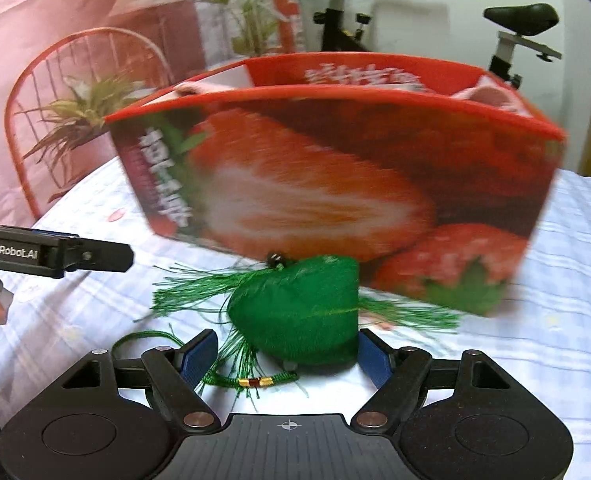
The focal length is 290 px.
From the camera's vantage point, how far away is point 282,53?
31.79 inches

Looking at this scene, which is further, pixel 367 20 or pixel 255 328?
pixel 367 20

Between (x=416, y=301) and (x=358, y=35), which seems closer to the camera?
(x=416, y=301)

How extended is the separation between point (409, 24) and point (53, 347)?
4.489 feet

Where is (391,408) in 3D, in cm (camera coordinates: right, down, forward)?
(2.3, 3.9, 5.8)

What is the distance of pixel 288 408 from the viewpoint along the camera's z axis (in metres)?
0.14

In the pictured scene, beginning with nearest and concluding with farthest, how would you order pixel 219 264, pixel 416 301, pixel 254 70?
pixel 416 301 → pixel 219 264 → pixel 254 70

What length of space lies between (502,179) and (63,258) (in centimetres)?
22.6

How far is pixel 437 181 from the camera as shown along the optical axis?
124mm

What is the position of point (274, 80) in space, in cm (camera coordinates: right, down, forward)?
(-2.6, -21.0, 34.3)

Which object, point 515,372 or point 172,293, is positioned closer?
point 515,372

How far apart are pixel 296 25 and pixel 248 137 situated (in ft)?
3.01

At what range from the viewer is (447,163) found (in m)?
0.12

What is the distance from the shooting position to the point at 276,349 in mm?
134

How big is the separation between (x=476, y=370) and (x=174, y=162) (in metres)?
0.21

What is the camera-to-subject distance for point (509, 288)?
172mm

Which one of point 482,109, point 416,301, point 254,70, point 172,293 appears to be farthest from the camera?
point 254,70

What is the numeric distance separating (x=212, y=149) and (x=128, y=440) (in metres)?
0.16

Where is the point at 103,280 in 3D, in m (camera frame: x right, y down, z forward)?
(-0.179, 0.034, 0.230)

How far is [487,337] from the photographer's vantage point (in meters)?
0.15

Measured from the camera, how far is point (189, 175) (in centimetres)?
19.3

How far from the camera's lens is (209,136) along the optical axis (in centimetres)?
16.3

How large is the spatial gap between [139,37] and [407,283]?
2.328 ft
